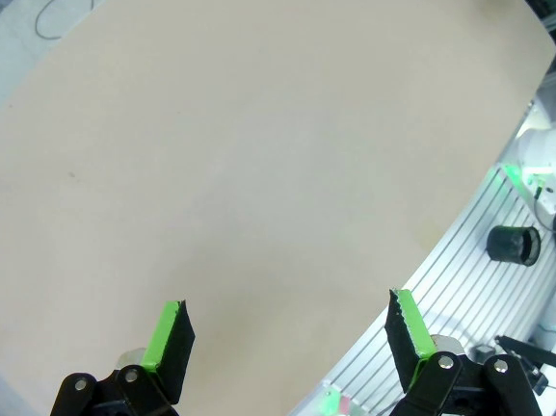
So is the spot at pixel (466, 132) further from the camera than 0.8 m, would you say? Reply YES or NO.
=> NO
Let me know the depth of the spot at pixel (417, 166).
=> 0.485 m
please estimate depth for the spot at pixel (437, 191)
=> 0.491 m
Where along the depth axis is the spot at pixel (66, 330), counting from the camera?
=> 0.395 m
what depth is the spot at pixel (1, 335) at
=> 0.374 m
